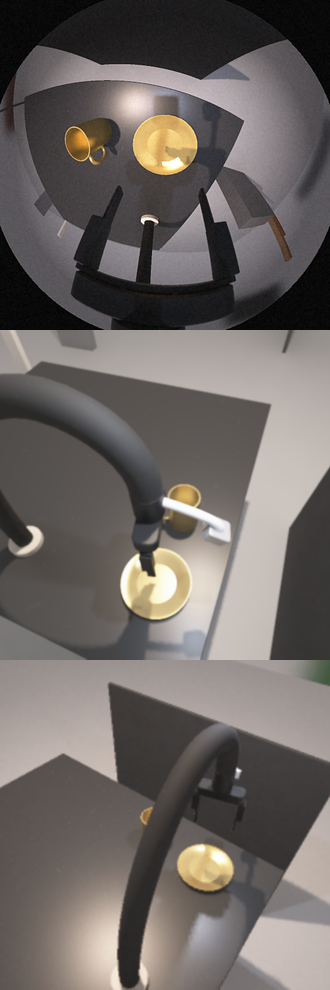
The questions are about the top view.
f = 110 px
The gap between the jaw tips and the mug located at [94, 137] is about 195 millimeters.
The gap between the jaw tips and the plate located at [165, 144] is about 191 millimeters.
